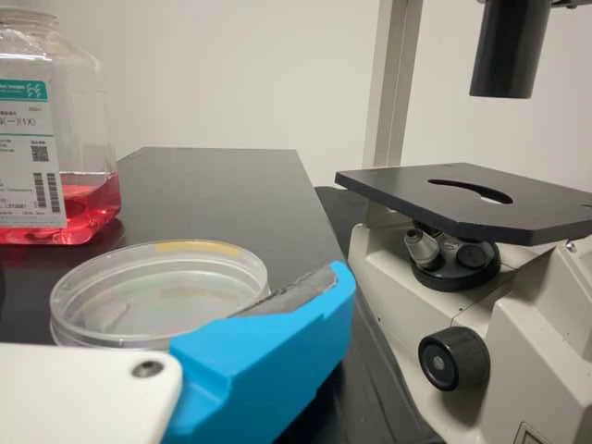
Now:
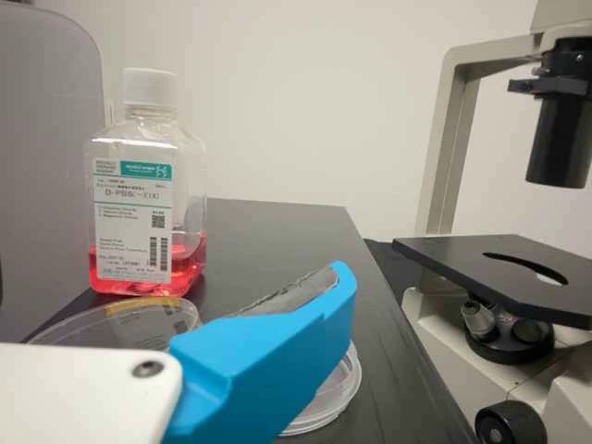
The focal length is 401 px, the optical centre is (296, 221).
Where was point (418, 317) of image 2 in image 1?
[366, 254]
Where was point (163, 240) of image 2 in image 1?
[49, 175]
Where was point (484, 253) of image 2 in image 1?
[429, 180]
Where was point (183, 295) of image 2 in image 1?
[88, 241]
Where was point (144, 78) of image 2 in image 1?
out of view
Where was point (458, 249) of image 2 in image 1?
[407, 179]
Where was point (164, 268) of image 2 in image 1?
[56, 210]
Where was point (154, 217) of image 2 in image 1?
[35, 149]
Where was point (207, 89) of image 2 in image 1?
[143, 29]
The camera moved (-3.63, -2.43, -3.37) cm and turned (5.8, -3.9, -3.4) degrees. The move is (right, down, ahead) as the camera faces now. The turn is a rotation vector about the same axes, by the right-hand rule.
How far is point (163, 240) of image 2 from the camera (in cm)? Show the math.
Same point in image 1: (49, 175)
Lens distortion: small
Without the rotation = (49, 175) rotated by (-5.8, 3.9, 3.4) degrees = (89, 204)
Shift in x = 89 - 163 = -74 px
Pixels from centre = 89 - 296 = -207 px
Depth = (focal length * move right - pixels from centre * move ahead) / shift = (401 * (-3.63) - (-207) * (-3.37)) / (-74) = (-1455.63 - 697.59) / (-74) = -2153.22 / (-74) = 29.1 cm
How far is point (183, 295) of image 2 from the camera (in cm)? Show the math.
Same point in image 1: (88, 241)
Lens distortion: small
Without the rotation = (88, 241) rotated by (-5.8, 3.9, 3.4) degrees = (118, 269)
Shift in x = 118 - 183 = -65 px
Pixels from centre = 118 - 296 = -178 px
Depth = (focal length * move right - pixels from centre * move ahead) / shift = (401 * (-3.63) - (-178) * (-3.37)) / (-65) = (-1455.63 - 599.86) / (-65) = -2055.49 / (-65) = 31.6 cm
